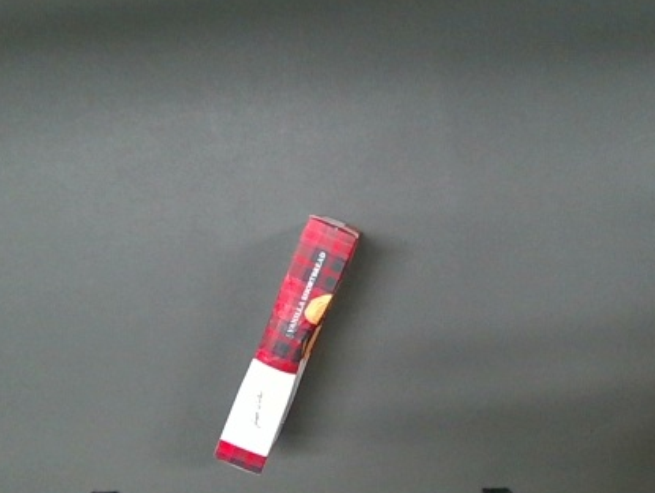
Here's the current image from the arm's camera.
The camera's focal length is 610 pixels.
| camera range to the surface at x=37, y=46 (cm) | 56.3 |
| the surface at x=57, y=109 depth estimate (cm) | 56.6 |
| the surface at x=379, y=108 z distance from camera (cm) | 54.9 |
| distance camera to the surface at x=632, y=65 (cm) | 53.7 |
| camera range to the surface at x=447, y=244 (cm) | 55.2 |
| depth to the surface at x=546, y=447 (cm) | 56.0 |
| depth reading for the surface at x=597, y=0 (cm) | 53.5 |
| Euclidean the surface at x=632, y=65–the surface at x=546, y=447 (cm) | 35.2 |
